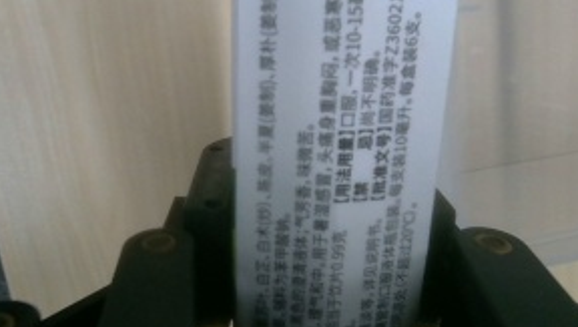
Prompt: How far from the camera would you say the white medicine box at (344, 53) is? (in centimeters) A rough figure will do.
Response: 6 centimeters

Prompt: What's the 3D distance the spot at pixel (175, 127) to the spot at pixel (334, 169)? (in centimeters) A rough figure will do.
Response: 19 centimeters

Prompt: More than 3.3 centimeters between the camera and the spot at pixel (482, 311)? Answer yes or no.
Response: yes

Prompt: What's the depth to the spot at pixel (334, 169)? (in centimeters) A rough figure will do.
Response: 7 centimeters

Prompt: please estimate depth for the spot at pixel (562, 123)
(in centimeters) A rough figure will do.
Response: 28 centimeters

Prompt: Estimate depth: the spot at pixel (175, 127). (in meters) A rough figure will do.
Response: 0.24 meters

